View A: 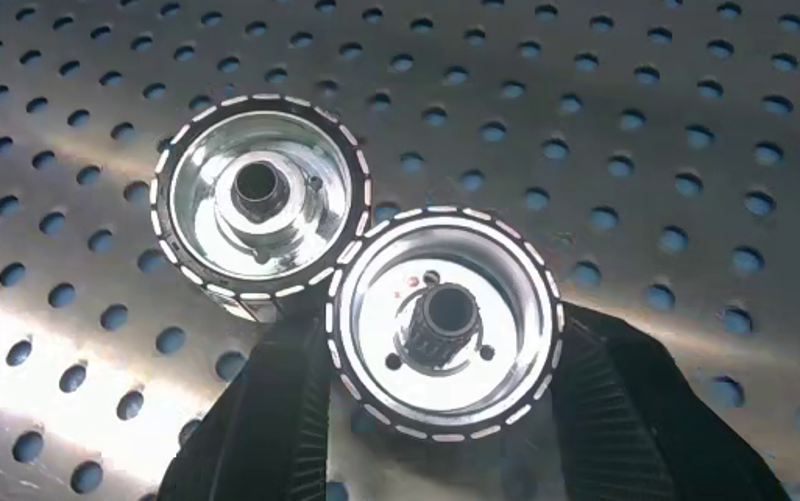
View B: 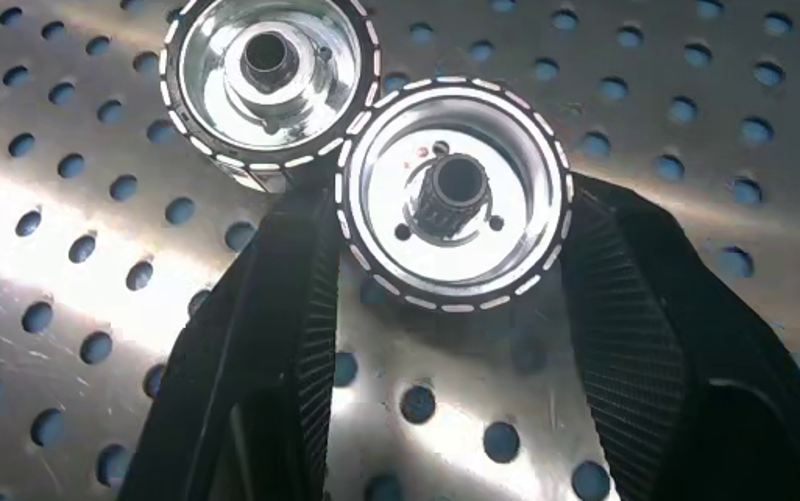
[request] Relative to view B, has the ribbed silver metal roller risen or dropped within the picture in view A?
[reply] dropped
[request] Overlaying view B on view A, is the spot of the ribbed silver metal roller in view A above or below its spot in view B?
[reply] below
